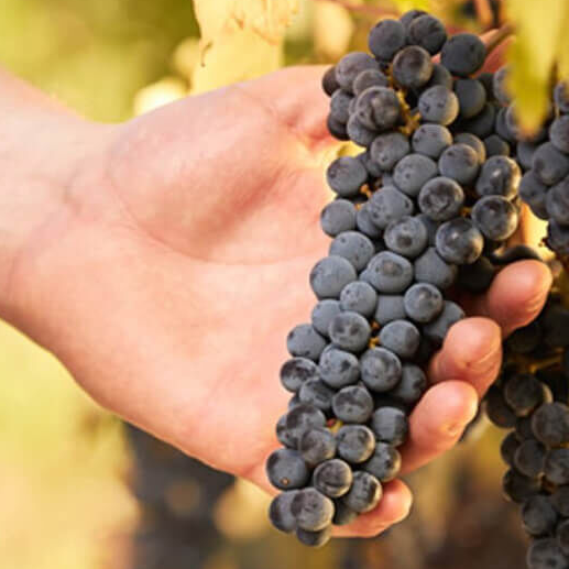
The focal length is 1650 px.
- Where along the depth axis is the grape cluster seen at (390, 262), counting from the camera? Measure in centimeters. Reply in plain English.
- The camera is separated from the grape cluster seen at (390, 262) by 49.5 centimeters.
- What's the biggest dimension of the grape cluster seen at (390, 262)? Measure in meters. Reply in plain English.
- In real life, the grape cluster seen at (390, 262) is about 0.162 meters long.
